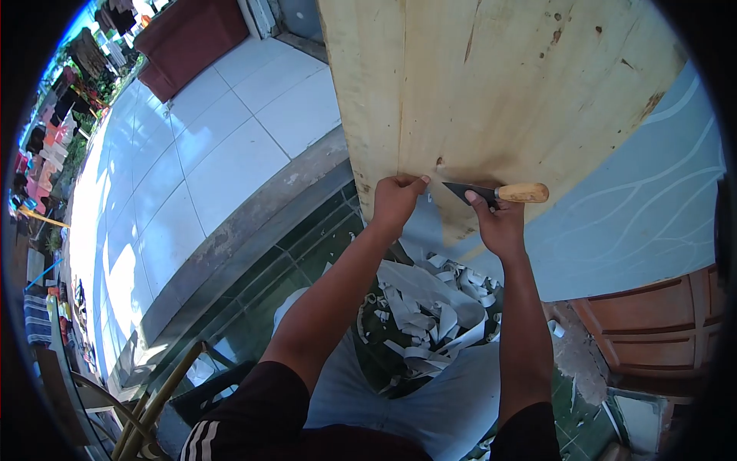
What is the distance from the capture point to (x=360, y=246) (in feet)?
1.203

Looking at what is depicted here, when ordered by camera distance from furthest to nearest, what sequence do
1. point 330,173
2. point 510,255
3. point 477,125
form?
point 330,173, point 510,255, point 477,125

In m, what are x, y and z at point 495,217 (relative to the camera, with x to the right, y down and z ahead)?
(0.188, -0.024, 0.321)

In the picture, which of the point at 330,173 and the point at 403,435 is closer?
the point at 403,435

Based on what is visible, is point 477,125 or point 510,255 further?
point 510,255

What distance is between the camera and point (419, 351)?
728mm

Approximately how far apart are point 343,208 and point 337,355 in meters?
0.585

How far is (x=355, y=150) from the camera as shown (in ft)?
1.469

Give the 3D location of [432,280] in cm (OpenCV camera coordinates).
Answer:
(22.0, 16.8, 80.8)

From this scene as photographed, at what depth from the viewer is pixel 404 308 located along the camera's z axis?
79.6 cm

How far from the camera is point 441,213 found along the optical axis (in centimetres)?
52.3

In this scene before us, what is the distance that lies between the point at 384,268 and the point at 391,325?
0.205 m

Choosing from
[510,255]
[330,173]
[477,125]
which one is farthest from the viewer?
[330,173]

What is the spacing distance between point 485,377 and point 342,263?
427 mm

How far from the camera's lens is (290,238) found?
854 millimetres

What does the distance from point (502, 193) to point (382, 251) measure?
0.692 ft

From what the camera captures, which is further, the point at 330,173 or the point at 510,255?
the point at 330,173

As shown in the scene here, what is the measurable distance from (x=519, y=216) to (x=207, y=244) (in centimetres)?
86.4

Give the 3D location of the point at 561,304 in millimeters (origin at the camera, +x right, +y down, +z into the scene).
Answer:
(812, 303, 726)

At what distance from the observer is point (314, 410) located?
15.20 inches

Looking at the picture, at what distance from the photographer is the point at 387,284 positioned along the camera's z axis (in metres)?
0.827

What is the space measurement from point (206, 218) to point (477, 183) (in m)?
0.841

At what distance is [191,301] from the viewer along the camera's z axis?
0.633 m
